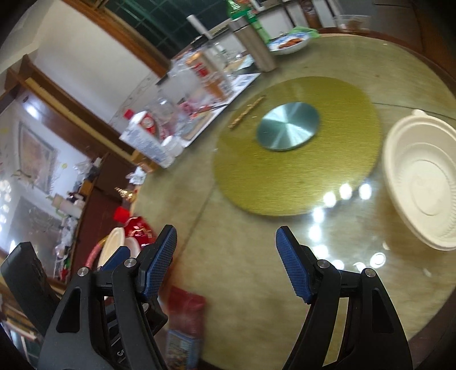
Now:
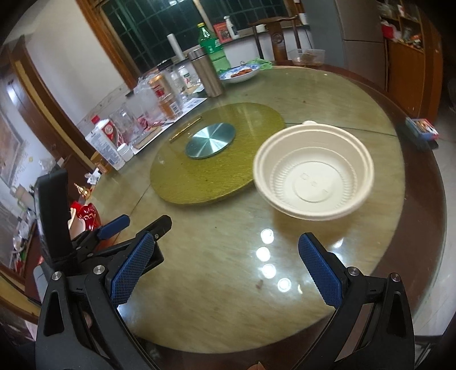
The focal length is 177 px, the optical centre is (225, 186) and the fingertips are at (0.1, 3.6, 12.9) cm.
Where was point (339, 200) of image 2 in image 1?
[450, 212]
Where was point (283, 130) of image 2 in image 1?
[402, 121]
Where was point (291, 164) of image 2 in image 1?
[405, 162]
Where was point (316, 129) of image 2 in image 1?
[427, 122]
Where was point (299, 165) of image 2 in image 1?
[411, 164]
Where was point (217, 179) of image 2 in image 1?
[315, 180]
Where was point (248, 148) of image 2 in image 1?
[343, 136]
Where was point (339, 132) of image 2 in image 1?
[447, 128]
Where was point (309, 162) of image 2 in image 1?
[420, 162]
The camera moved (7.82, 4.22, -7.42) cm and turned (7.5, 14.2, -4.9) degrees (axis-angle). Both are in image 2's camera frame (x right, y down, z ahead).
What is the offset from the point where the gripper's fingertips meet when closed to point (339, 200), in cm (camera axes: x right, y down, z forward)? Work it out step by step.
Same point in image 1: (450, 212)
Lens distortion: too large to triangulate
Depth ≈ 18.7 cm
Right of the camera ≈ 14.3 cm
Down from the camera ≈ 1.8 cm
Offset = (right, down, depth) - fingertips = (14.3, 1.8, 18.7) - (0.1, 3.6, 12.9) = (14.2, -1.8, 5.8) cm
Between the fingers? no
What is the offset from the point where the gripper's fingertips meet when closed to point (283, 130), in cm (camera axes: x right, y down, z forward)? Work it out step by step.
Same point in image 1: (402, 121)
Lens distortion: too large to triangulate
Depth ≈ 23.3 cm
Right of the camera ≈ 8.2 cm
Down from the camera ≈ -7.9 cm
Offset = (right, down, depth) - fingertips = (8.2, -7.9, 23.3) - (0.1, 3.6, 12.9) = (8.1, -11.5, 10.4) cm
Between the fingers? no
